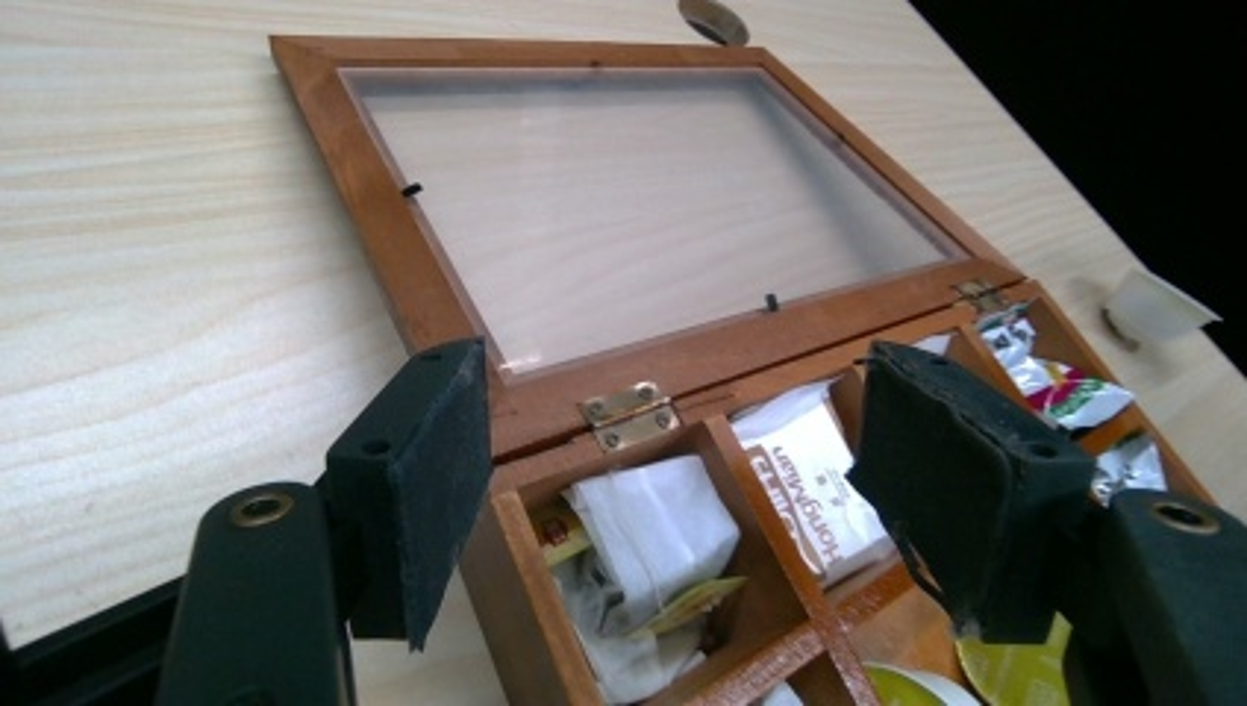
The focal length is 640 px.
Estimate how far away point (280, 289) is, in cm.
20.0
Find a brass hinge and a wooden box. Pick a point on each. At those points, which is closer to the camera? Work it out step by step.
Brass hinge: at (630, 416), depth ≈ 16.4 cm
Wooden box: at (630, 213), depth ≈ 27.7 cm
Comparison: 16.4 < 27.7
Closer: brass hinge
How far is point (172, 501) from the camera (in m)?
0.161
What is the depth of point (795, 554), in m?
0.160
